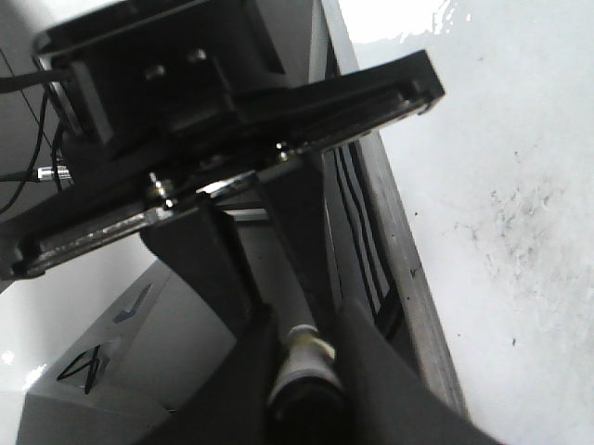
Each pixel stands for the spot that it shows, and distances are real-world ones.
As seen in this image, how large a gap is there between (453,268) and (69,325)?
0.368 m

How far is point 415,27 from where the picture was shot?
0.396m

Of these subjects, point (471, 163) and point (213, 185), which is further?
point (471, 163)

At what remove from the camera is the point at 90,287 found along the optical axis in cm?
44.5

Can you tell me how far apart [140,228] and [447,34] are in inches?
11.99

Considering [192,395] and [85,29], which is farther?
[85,29]

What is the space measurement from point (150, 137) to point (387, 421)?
0.108 m

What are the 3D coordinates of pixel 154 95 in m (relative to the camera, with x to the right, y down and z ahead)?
(-0.043, -0.035, 0.136)

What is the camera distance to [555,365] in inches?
8.62

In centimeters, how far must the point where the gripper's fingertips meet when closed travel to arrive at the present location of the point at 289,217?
4.0

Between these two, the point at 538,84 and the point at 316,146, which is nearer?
the point at 316,146

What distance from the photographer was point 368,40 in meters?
0.441

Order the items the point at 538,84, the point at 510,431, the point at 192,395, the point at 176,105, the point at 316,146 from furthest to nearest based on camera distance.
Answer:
the point at 538,84, the point at 510,431, the point at 316,146, the point at 176,105, the point at 192,395

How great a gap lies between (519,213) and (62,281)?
0.411m

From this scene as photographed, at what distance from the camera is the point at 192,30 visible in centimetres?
13.7

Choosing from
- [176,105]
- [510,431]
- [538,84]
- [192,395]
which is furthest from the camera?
[538,84]

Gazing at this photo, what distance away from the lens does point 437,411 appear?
0.220 ft

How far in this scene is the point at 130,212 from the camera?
0.154m

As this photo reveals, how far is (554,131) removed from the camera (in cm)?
26.5

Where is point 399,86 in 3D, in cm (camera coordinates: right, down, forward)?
(3.4, -4.4, 15.8)

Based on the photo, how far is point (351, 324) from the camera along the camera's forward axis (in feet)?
0.319

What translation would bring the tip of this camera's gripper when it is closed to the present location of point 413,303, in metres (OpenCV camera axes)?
(0.070, 0.025, 0.168)

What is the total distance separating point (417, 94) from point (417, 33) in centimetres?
26.6

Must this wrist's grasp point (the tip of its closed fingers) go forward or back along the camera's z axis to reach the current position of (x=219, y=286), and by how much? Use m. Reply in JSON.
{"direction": "forward", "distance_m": 0.024}

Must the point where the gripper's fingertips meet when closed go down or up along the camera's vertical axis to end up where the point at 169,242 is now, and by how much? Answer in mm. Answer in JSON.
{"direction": "up", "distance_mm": 23}

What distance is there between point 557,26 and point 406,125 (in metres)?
0.116

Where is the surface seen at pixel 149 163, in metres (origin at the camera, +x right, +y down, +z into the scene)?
(-0.046, -0.015, 0.140)
